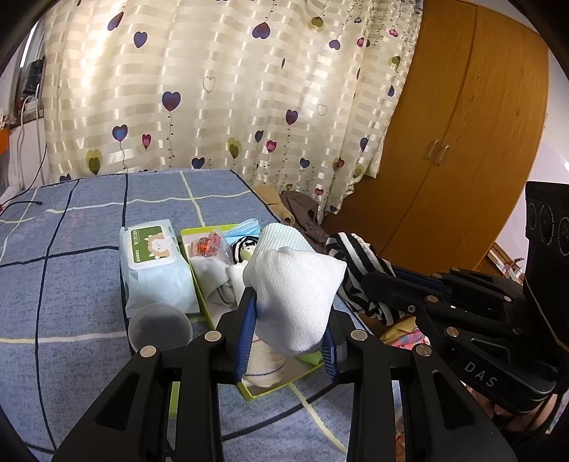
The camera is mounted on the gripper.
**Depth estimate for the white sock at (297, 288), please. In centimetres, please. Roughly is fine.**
about 9 cm

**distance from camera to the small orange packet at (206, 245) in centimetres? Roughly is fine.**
about 33 cm

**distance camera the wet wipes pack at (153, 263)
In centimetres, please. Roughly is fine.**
about 22 cm

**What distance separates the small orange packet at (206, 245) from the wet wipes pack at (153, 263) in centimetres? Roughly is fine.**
about 11 cm

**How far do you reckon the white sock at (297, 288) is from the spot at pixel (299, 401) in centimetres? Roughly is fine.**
about 21 cm

